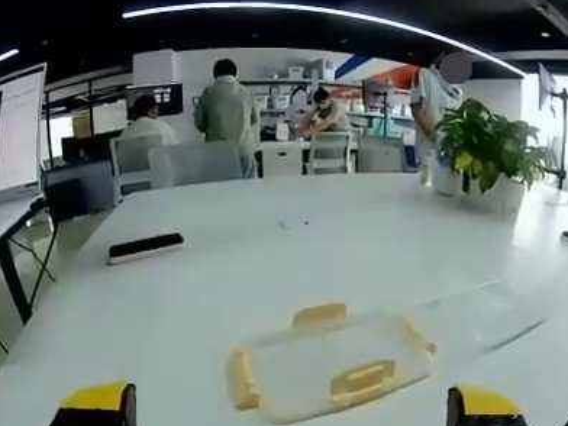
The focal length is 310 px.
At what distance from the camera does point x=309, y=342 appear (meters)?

Approx. 0.298 meters.

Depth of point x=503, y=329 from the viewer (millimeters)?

Approx. 283 millimeters.

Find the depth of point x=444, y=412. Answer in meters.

Approx. 0.191 meters.

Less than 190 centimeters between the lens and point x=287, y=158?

No.

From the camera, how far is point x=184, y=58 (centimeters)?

Approx. 515.6 centimeters.

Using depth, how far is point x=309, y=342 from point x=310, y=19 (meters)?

Approx. 6.008 meters.

